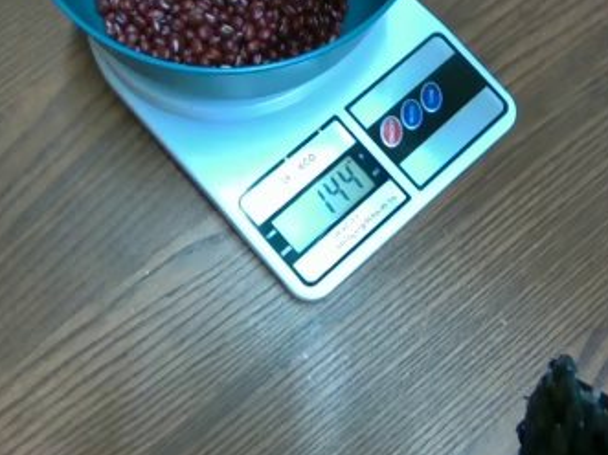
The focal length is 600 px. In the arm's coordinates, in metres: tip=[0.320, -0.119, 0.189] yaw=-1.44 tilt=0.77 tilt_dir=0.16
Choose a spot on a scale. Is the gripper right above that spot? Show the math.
Scale: at (401, 151)
Where the gripper would land: (260, 391)
Error right in the image ≈ 0.069 m
Error up in the image ≈ 0.114 m
Image right, in the arm's axes = (cos(yaw), sin(yaw)) = (cos(-1.44), sin(-1.44)) = (0.130, -0.991)
Image up, in the arm's axes = (-sin(yaw), cos(yaw)) = (0.991, 0.130)
Move = error right * image right + error up * image up = 0.069 * (0.130, -0.991) + 0.114 * (0.991, 0.130) = (0.122, -0.054) m
Target = tip + move = (0.320, -0.119) + (0.122, -0.054) = (0.442, -0.173) m
Distance to move = sqrt(0.122^2 + (-0.054)^2) = 0.133 m
Lined up (within 0.02 m)? 0.133 >= 0.02, so no
